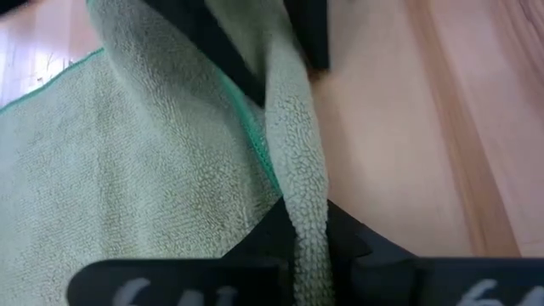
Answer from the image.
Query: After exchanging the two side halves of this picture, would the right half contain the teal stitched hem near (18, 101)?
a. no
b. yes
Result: b
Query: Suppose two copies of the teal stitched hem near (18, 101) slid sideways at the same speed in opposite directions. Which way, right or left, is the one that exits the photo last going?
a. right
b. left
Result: a
